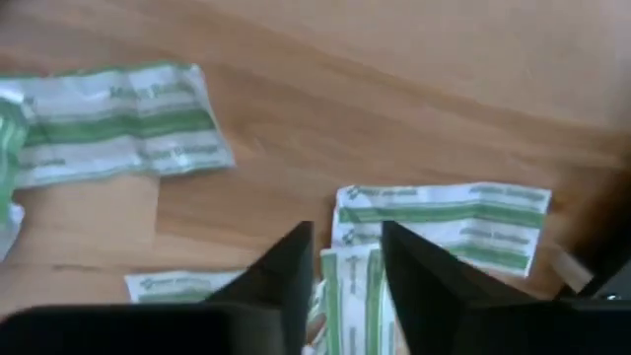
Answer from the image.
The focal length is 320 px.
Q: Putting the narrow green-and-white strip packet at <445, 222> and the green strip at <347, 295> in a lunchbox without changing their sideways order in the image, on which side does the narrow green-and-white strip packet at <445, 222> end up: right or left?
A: Right.
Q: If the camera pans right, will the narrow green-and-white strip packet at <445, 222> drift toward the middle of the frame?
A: Yes.
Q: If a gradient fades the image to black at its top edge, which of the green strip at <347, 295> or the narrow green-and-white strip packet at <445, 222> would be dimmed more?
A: The narrow green-and-white strip packet.
